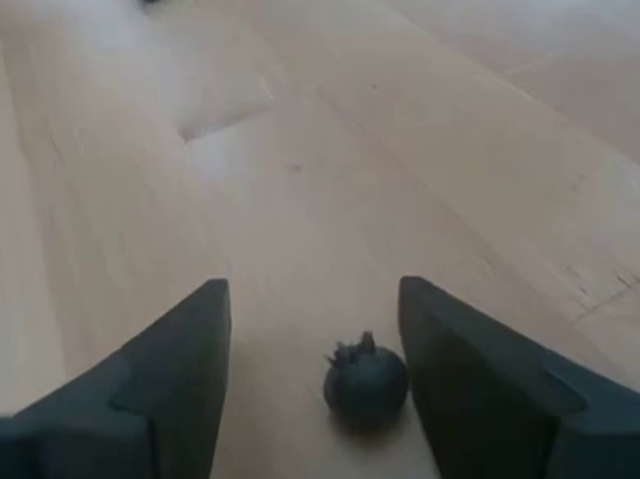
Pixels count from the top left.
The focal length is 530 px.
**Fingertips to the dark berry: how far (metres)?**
0.023 m

